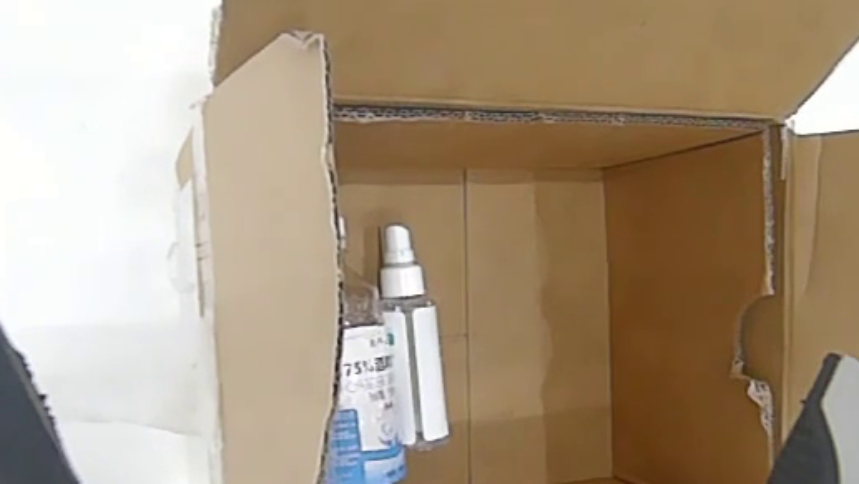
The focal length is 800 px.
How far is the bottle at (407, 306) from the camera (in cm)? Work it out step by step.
True span ≈ 13.9 cm
Endpoints: (393, 223), (432, 445)
Span in pixels = √((432 - 393)² + (445 - 223)²) = 225 px
Distance = focal length × true span / span in pixels = 800 × 13.9 / 225 = 49.4 cm
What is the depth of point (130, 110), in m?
0.453
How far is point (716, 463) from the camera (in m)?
0.477
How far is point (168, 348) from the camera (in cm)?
46.7
